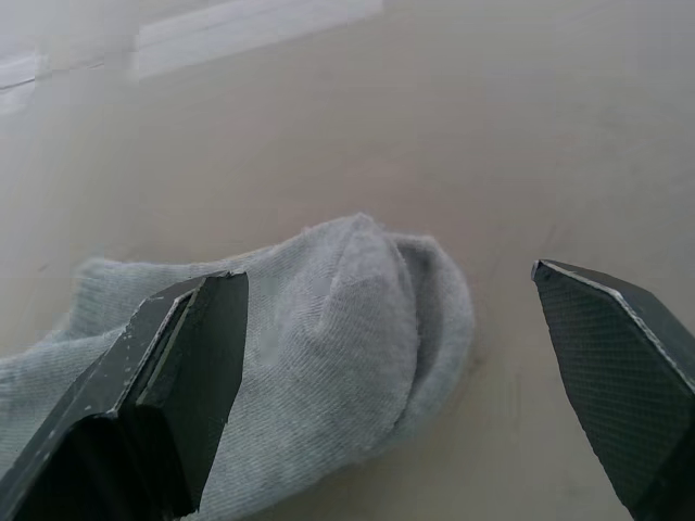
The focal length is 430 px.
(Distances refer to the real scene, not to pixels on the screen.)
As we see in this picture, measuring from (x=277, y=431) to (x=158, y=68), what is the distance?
0.862 feet

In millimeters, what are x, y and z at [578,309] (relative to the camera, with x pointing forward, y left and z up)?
(83, -45, -10)

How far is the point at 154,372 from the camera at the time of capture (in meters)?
0.06

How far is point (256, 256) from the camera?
6.34 inches

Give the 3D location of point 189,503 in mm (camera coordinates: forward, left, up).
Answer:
(66, 25, -38)

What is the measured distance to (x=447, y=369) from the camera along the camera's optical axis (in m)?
0.12

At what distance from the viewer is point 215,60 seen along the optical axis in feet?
0.88

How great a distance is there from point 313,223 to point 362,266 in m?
0.07

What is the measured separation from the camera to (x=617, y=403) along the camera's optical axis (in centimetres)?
7.0

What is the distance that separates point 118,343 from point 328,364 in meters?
0.05

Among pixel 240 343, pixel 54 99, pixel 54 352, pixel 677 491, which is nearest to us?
pixel 677 491

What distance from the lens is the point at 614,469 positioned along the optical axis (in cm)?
7.2

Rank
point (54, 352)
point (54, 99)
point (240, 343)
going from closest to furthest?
1. point (240, 343)
2. point (54, 352)
3. point (54, 99)

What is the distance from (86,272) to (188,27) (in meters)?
0.20

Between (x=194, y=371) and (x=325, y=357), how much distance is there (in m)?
0.04

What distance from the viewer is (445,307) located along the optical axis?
0.429 ft

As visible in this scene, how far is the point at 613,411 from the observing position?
0.07 meters

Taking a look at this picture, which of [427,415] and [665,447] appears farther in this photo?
[427,415]

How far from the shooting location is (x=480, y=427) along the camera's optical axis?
11.6cm

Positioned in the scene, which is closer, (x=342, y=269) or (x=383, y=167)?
(x=342, y=269)

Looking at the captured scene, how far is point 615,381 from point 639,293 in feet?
0.05

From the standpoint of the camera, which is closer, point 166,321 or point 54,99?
point 166,321

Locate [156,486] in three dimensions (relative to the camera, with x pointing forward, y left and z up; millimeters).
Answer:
(63, 28, -34)
